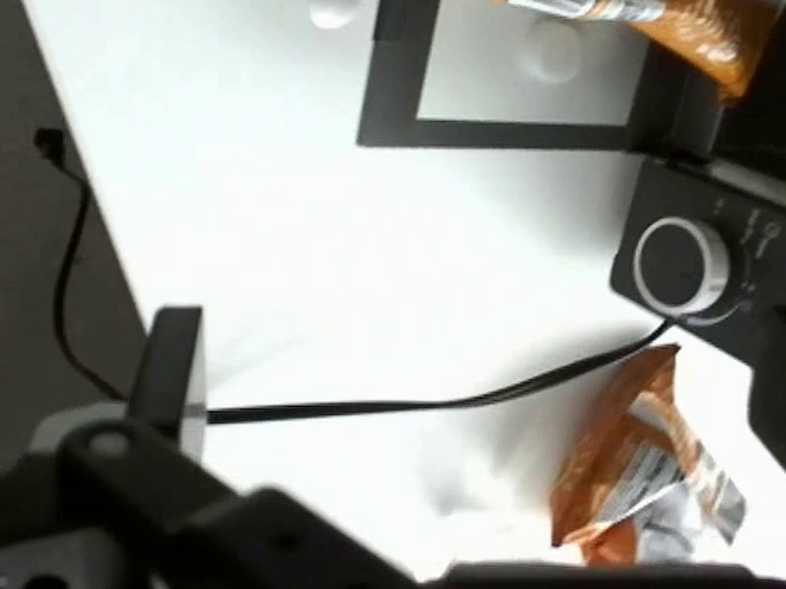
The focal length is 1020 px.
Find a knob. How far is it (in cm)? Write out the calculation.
Location: (682, 252)
Edges: (681, 217), (681, 316)
Span in pixels = 316 − 217 = 99 px
Physical span ≈ 4.4 cm
Distance from the camera = focal length × physical span ÷ span in pixels = 1020 × 4.4 ÷ 99 = 45.3 cm
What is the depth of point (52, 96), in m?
1.176
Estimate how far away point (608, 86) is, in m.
0.466
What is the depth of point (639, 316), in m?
0.545
